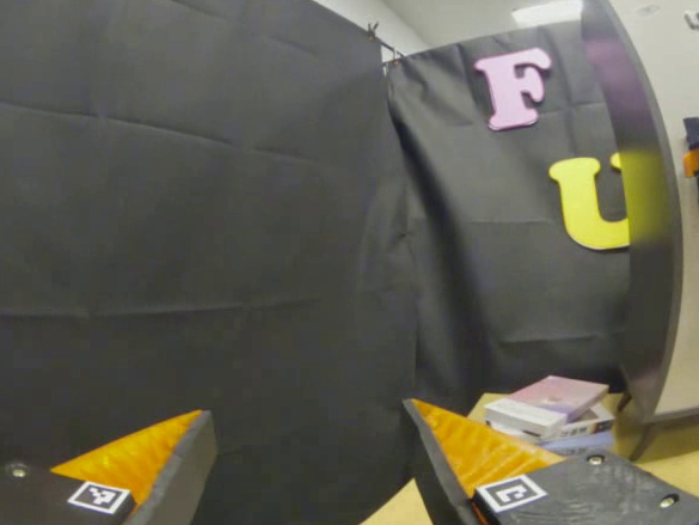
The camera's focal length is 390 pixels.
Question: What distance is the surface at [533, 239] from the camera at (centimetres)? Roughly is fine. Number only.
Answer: 110

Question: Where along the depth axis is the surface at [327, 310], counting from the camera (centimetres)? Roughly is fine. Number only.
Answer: 100

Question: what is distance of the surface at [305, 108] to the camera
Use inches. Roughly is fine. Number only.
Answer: 39

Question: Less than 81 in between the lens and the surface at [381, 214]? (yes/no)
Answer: Yes

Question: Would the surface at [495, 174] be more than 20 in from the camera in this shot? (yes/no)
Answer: Yes

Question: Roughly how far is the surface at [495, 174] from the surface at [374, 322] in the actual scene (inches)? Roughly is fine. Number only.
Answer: 27

